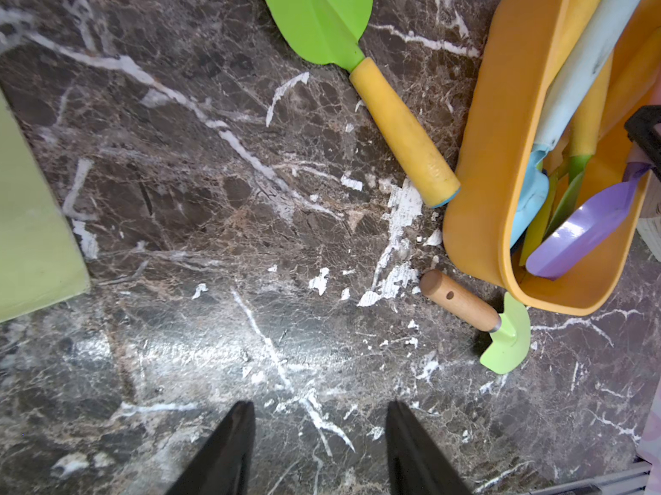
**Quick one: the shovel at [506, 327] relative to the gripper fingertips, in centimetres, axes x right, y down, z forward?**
[18.2, 1.6, 18.2]

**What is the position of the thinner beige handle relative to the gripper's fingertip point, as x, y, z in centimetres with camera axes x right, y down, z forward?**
[10.2, -2.1, 13.3]

